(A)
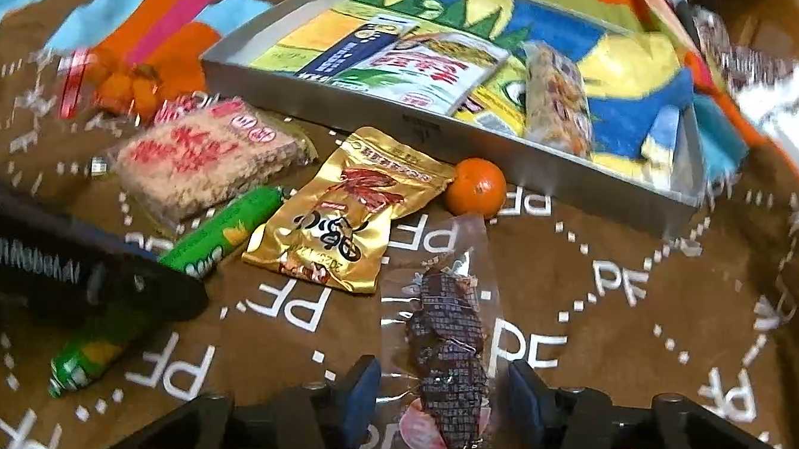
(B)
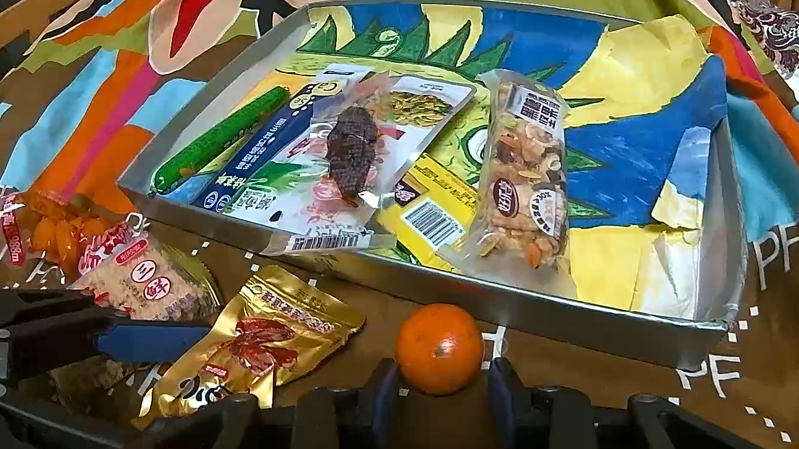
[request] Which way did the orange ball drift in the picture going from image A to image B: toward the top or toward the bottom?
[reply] Toward the bottom.
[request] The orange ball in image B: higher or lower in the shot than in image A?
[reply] Lower.
